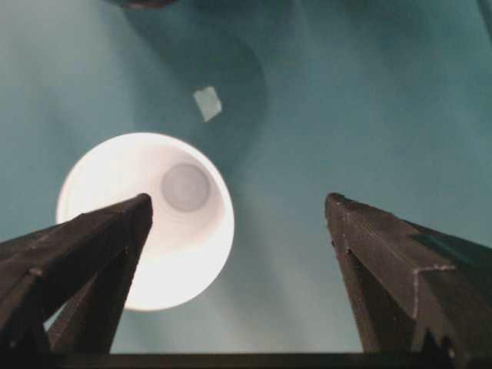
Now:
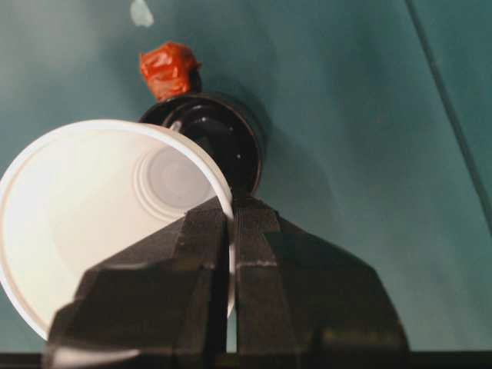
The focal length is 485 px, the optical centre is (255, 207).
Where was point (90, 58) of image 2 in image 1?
out of view
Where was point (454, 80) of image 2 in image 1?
out of view
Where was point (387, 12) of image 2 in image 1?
out of view
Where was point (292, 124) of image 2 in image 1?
out of view
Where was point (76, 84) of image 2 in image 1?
out of view
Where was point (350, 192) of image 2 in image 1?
out of view
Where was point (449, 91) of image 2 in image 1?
out of view
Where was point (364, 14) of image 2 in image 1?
out of view
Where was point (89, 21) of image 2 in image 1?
out of view
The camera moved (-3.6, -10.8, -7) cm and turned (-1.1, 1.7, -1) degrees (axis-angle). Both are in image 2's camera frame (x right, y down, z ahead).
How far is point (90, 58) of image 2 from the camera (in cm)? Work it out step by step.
Match in image 1: out of view, so can't triangulate
Estimated depth ≈ 30.7 cm
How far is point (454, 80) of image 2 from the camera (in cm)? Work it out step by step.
Match in image 1: out of view, so can't triangulate
Estimated depth ≈ 29.6 cm
